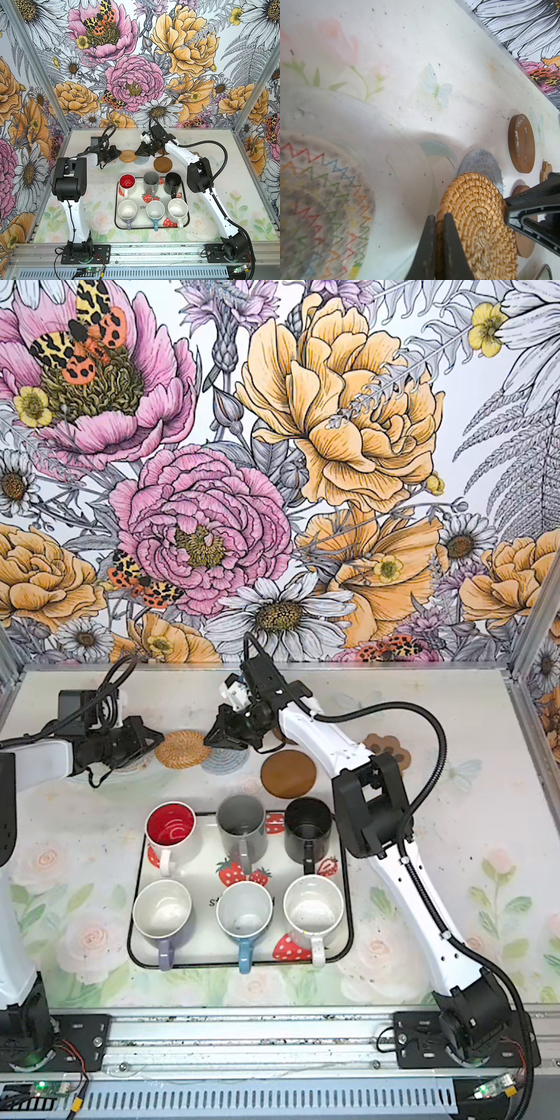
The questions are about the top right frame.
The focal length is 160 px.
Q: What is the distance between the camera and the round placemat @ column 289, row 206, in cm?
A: 9.1 cm
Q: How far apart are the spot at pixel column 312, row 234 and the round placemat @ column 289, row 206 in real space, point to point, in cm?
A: 1.9 cm
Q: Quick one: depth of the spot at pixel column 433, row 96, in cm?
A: 16.5 cm
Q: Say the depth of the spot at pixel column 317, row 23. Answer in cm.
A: 11.0 cm
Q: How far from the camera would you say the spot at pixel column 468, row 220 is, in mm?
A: 114 mm
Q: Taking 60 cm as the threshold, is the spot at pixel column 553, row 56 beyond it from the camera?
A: nope
